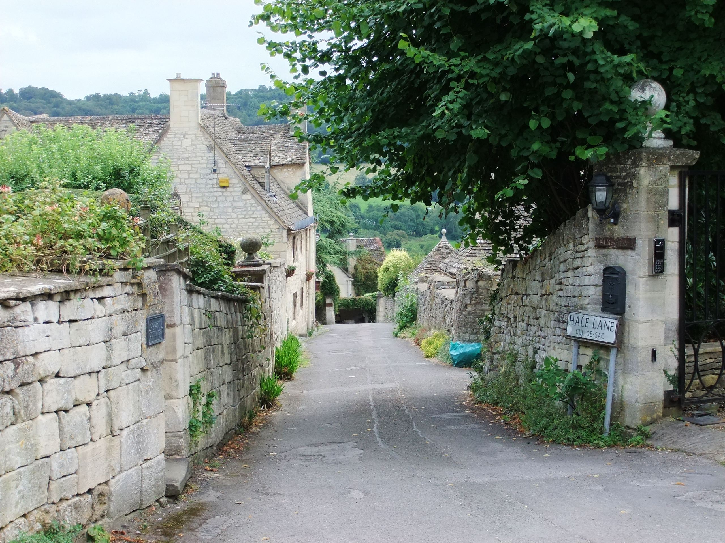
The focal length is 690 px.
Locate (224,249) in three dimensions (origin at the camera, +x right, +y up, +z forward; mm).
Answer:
(-2327, 380, 11648)

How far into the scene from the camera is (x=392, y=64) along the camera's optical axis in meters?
8.62

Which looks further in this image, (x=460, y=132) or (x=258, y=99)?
(x=258, y=99)

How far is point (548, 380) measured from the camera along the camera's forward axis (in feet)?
27.2

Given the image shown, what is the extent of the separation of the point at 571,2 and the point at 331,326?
35.3 m

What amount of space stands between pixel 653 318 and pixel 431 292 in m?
16.8

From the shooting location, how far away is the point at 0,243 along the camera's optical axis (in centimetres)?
452

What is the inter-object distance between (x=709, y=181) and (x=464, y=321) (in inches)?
409

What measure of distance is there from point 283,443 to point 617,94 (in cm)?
587

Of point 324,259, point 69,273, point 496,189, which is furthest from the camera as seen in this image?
point 324,259

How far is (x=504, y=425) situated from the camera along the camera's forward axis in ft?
31.5

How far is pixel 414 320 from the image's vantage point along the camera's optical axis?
94.1 ft

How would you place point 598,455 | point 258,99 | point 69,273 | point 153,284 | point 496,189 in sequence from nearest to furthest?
point 69,273
point 153,284
point 598,455
point 496,189
point 258,99

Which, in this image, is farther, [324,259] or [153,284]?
[324,259]

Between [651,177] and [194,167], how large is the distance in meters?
18.6

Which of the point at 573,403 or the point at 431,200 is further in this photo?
the point at 431,200

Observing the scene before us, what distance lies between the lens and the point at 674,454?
23.5ft

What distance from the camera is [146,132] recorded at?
24953mm

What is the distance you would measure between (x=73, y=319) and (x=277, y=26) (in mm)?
5840

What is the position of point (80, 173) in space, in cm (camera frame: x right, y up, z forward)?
(-726, 253, 1775)

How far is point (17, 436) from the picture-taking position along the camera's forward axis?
411 centimetres

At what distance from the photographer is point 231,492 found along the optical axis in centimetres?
667

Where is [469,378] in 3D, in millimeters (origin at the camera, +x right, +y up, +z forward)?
(2322, -2328, 14938)
